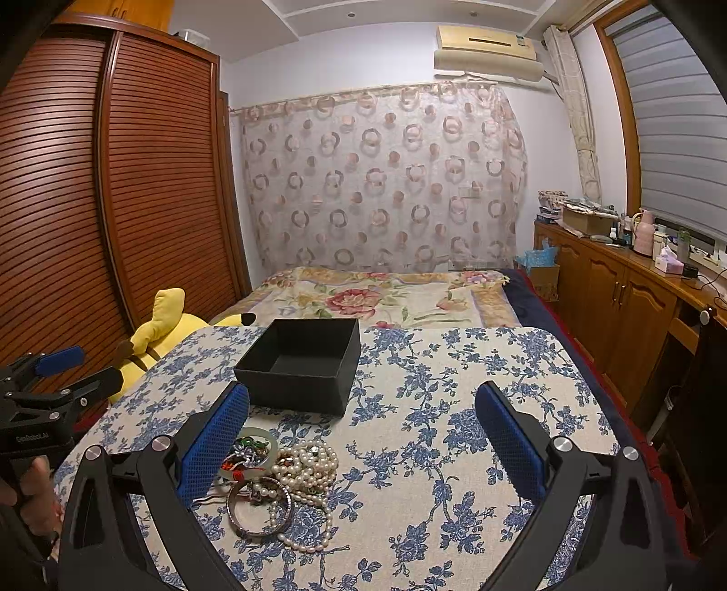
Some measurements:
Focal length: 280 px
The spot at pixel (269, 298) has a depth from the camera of 1.32 m.
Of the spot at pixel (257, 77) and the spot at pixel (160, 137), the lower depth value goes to the spot at pixel (160, 137).
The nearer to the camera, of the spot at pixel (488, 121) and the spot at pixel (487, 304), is the spot at pixel (487, 304).
